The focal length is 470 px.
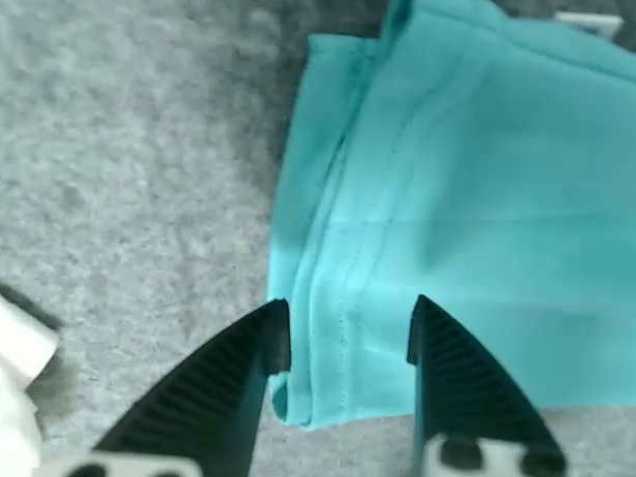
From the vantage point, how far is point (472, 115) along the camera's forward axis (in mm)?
123

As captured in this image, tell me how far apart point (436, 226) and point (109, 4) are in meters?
0.101

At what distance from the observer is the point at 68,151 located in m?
0.119

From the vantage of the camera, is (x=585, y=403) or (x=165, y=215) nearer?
(x=165, y=215)

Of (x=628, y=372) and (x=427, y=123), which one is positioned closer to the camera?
(x=427, y=123)

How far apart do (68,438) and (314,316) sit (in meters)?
0.122

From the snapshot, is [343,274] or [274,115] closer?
[274,115]

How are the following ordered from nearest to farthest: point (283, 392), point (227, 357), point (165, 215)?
point (227, 357) < point (165, 215) < point (283, 392)

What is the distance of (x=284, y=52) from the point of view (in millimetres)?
111

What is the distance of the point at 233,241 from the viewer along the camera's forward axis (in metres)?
0.141

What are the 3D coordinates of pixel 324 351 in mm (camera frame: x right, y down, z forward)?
(2, 40, 164)

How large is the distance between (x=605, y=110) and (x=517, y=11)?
39mm

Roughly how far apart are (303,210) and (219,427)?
0.212 ft

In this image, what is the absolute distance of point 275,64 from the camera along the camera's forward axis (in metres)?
0.112

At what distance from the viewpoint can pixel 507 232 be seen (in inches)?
5.73

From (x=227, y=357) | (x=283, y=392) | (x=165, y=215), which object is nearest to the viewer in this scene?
(x=227, y=357)

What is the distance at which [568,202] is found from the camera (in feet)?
0.465

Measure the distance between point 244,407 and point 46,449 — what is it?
149mm

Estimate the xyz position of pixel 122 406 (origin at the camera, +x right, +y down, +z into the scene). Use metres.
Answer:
(-0.076, 0.065, 0.181)

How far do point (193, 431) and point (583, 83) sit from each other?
123mm

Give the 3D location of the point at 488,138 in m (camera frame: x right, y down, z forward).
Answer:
(0.046, -0.027, 0.127)

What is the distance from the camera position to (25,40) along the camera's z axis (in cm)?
10.3

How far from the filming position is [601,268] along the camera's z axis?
0.156 meters
